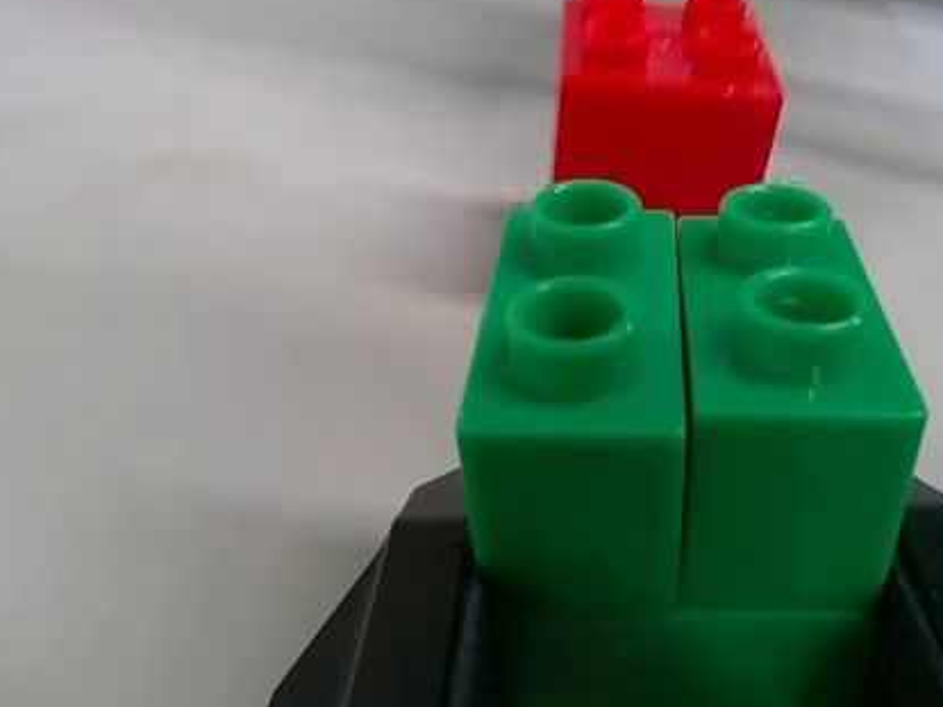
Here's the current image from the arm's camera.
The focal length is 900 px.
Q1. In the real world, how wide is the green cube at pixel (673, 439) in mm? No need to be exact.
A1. 17 millimeters

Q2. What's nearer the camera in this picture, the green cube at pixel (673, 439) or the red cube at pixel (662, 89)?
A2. the green cube

